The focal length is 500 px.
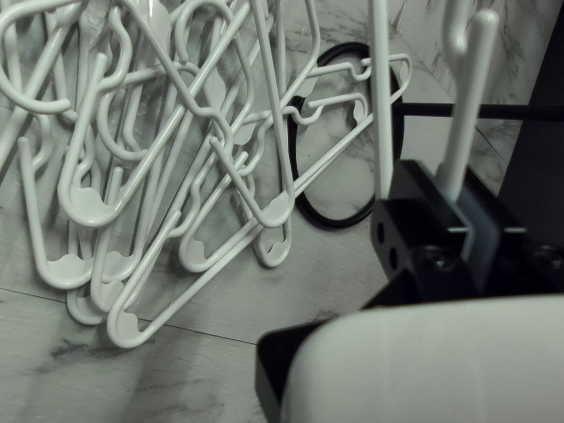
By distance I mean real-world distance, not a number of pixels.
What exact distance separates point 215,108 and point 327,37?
0.134m

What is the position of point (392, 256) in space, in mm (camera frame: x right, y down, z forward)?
(29, 12, 137)

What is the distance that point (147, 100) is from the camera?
0.923 feet

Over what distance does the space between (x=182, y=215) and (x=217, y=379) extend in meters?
0.139

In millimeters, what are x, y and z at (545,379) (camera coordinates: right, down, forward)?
(34, 22, 70)

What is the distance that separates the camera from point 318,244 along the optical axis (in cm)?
44.5

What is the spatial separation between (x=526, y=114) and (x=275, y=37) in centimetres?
20.0

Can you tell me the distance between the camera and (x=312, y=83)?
1.304 feet

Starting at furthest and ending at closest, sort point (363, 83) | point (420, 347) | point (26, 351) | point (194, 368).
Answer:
point (363, 83), point (194, 368), point (26, 351), point (420, 347)

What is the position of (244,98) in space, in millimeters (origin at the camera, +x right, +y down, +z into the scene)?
(-27, -80, 349)

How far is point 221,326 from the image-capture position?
37.4cm

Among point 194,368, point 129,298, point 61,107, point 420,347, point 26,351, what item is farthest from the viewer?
point 194,368

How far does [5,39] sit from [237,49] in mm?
149

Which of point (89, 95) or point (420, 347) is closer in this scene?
point (420, 347)

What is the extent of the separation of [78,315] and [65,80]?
0.441 ft

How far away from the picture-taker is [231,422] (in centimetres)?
40.3

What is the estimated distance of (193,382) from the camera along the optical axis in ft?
1.196

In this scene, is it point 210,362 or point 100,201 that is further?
point 210,362

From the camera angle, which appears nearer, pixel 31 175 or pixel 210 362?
pixel 31 175

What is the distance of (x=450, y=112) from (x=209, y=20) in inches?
9.29

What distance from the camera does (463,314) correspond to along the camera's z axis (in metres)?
0.080

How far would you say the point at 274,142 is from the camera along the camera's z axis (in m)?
0.379

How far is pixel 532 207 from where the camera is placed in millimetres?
796
